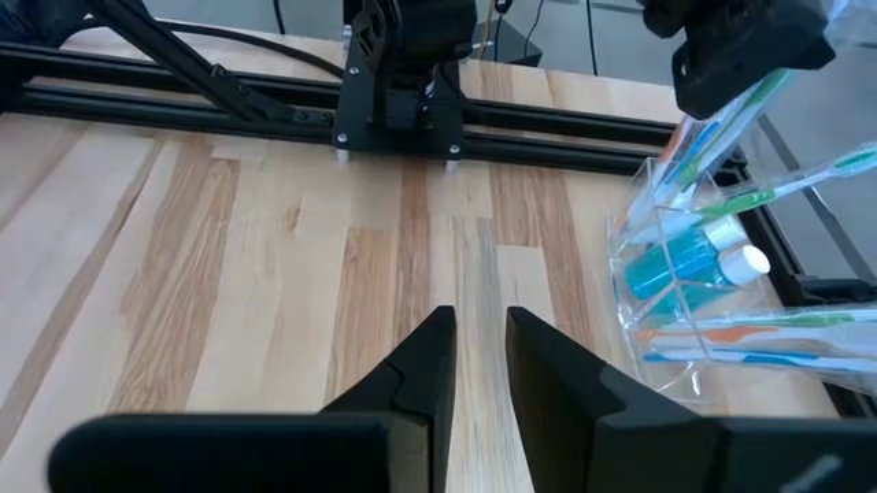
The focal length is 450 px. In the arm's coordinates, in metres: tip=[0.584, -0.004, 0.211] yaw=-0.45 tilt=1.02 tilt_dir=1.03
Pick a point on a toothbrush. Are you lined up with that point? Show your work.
Toothbrush: pixel (854, 162)
Spot straight below the gripper: (406, 484)
Offset right in the picture ≈ 0.272 m
Offset up in the picture ≈ 0.169 m
Picture right, in the arm's axes = (cos(yaw), sin(yaw)) = (cos(-0.45), sin(-0.45)) = (0.900, -0.435)
Picture up, in the arm's axes = (-sin(yaw), cos(yaw)) = (0.435, 0.900)
Move = offset right × picture right + offset up × picture up = 0.272 × (0.900, -0.435) + 0.169 × (0.435, 0.900) = (0.318, 0.034) m
Target = tip + move = (0.584, -0.004) + (0.318, 0.034) = (0.902, 0.030) m
Distance to move = √(0.318² + 0.034²) = 0.320 m
Lined up (within 0.02 m)? 0.320 ≥ 0.02, so no
